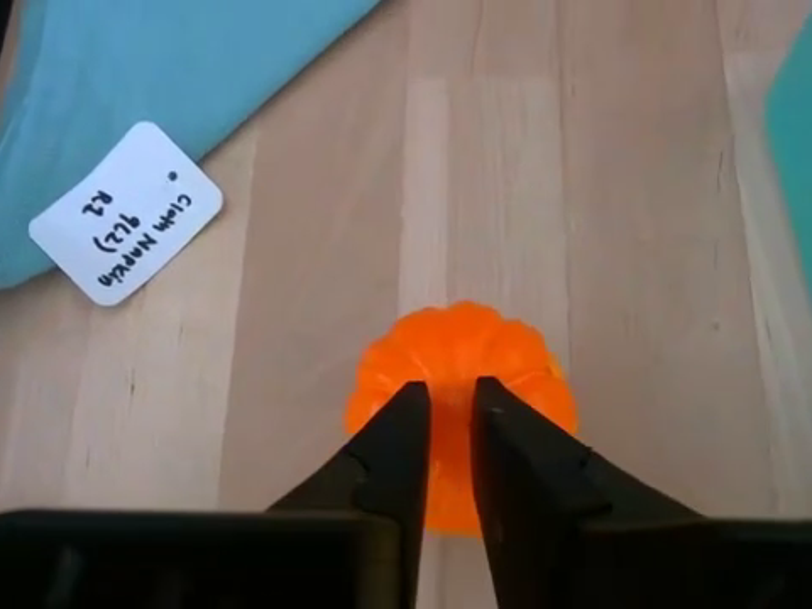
Query: If you number the objects in this photo along a horizontal line so that the pumpkin gets a larger number than the white tag @ (112,230), do you start counting from the right or left?
Result: left
Query: Pulling the white tag @ (112,230) toward the side edge of the photo it's farthest from: right or left?
Result: right
